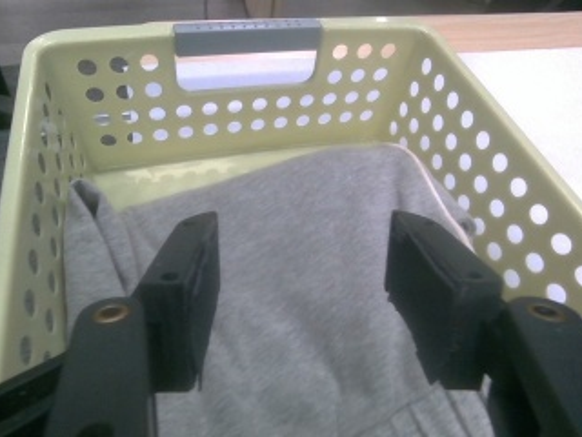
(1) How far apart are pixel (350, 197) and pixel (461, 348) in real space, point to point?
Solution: approx. 14.7cm
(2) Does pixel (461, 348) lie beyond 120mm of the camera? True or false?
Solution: false
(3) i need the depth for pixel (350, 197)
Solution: approx. 21.7cm
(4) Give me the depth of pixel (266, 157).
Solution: approx. 26.1cm
